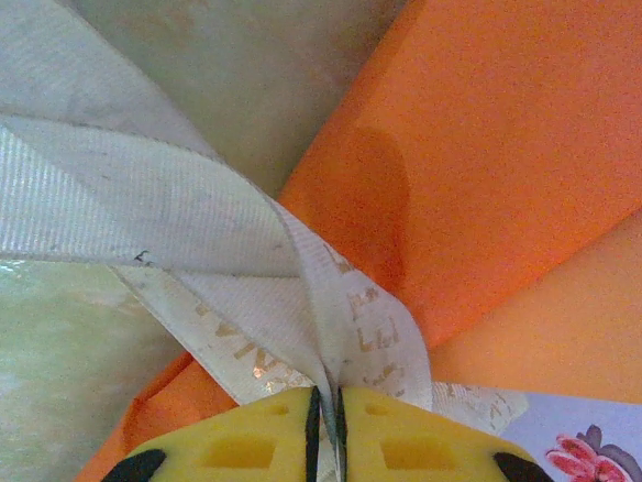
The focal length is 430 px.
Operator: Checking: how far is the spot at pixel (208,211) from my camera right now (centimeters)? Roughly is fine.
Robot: 8
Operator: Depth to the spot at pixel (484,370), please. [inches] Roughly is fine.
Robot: 4
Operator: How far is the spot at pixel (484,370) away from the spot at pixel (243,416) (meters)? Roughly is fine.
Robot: 0.07
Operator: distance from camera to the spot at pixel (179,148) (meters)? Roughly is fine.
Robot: 0.07
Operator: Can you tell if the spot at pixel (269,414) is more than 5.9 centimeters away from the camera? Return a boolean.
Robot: True
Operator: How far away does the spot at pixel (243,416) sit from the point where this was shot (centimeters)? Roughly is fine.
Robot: 7
